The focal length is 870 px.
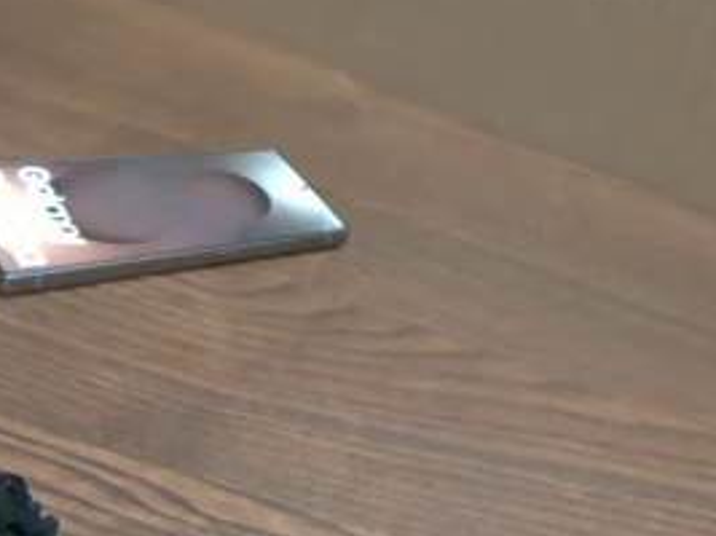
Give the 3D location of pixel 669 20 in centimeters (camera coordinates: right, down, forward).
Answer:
(21.0, -16.7, 55.9)

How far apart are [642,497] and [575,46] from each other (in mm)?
334

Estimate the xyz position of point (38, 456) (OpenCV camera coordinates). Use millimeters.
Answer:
(-100, 60, 295)

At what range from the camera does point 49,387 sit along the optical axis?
0.32 m

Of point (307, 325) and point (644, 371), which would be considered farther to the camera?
point (644, 371)

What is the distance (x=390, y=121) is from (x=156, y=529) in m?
0.35

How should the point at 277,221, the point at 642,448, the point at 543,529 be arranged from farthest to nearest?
the point at 277,221, the point at 642,448, the point at 543,529

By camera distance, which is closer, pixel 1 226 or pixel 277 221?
pixel 1 226

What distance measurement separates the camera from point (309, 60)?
611 millimetres

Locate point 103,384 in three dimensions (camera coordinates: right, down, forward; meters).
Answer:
(-0.089, 0.041, 0.327)

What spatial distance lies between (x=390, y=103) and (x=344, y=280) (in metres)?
0.22

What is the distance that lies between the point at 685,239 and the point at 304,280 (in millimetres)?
296

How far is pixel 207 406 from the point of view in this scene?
333 millimetres

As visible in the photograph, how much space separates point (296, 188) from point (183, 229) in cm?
7.4

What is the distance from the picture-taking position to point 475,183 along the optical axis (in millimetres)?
539

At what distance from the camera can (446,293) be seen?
1.429 feet

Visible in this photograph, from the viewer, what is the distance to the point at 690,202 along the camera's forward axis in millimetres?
624

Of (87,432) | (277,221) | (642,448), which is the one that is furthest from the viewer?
(277,221)

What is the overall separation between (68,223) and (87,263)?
0.085ft

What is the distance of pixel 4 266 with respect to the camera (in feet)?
1.13

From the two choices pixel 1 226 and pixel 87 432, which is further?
pixel 1 226

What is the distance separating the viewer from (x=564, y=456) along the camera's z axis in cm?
36.6

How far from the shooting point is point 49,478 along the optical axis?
0.29 m
